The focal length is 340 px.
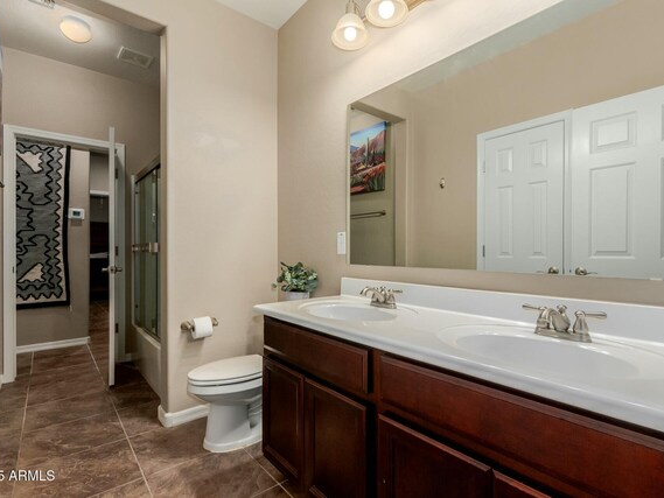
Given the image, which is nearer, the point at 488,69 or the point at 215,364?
the point at 488,69

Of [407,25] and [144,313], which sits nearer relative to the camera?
[407,25]

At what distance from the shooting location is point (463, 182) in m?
1.46

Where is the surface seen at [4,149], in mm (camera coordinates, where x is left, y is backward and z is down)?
(2745, -2967, -833)

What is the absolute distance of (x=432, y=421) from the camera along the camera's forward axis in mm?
908

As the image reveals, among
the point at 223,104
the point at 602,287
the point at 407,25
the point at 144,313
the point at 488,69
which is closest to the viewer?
the point at 602,287

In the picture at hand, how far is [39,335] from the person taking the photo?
379 cm

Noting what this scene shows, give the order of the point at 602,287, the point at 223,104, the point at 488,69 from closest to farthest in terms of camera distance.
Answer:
1. the point at 602,287
2. the point at 488,69
3. the point at 223,104

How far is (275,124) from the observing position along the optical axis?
2665 millimetres

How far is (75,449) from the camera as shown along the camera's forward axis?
193 cm

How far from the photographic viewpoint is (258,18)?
99.4 inches

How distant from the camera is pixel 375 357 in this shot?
3.56ft

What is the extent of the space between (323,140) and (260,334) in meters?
1.48

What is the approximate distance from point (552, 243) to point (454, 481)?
33.2 inches

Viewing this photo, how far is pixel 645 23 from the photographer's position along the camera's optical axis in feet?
3.24

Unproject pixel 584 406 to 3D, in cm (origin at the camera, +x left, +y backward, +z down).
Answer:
(-48, -63, 30)

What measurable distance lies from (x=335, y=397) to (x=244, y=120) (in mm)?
2055

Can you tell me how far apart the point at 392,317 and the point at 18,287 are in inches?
167

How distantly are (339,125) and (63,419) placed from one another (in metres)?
2.58

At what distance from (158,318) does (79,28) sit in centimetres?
221

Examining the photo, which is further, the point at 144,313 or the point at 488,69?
the point at 144,313

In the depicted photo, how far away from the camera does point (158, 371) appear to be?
2.57 meters

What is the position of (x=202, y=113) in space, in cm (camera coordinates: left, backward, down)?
(86, -230, -90)
